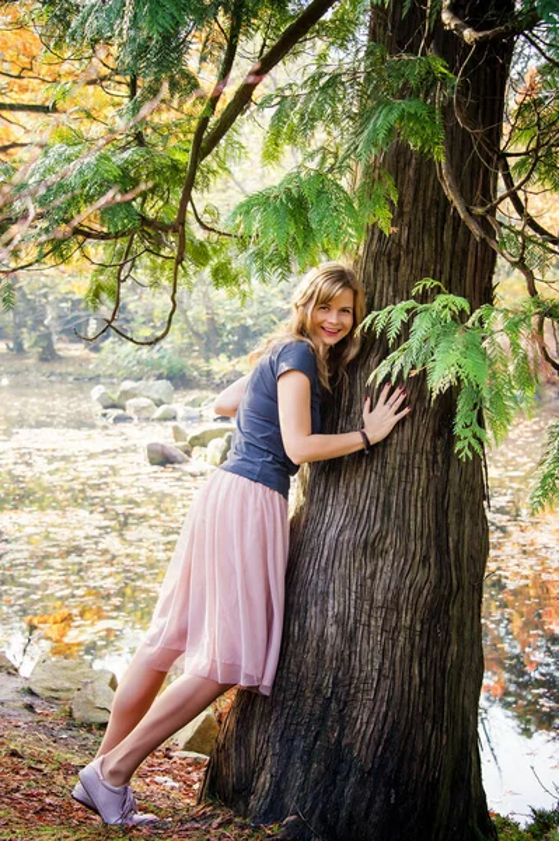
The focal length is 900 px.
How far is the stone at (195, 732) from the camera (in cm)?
484.8
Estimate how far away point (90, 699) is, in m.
4.79
